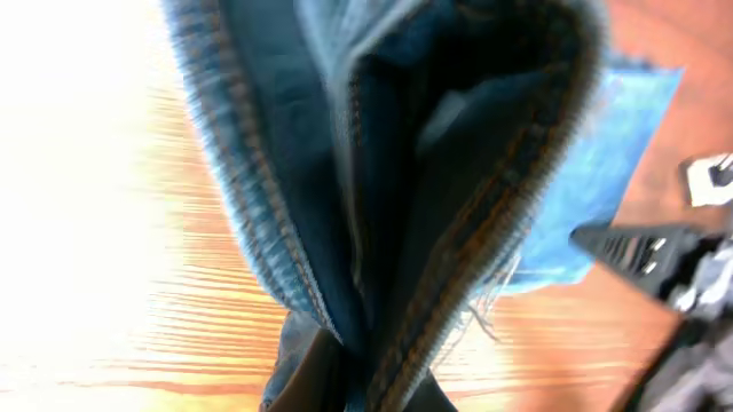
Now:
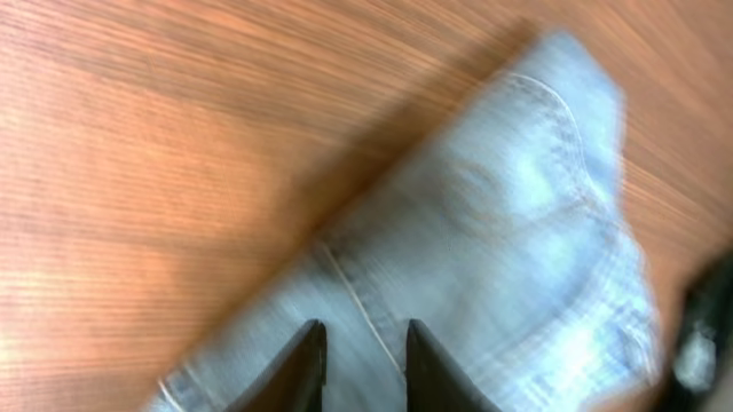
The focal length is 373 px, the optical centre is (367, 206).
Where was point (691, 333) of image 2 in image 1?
out of view
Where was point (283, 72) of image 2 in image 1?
out of view
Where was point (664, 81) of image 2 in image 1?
out of view
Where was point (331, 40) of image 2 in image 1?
out of view
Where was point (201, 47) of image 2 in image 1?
out of view
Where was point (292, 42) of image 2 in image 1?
out of view
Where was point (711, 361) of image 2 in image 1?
out of view
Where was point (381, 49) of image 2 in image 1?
out of view
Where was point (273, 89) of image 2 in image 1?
out of view
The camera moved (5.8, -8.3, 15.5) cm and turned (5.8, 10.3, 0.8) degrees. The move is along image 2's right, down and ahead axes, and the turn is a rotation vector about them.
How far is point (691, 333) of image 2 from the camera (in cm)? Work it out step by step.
Same point in image 1: out of view, so can't triangulate
Depth by eye ~ 39.0 cm
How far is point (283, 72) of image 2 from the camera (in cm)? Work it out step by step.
Same point in image 1: out of view, so can't triangulate
Depth by eye ~ 13.4 cm
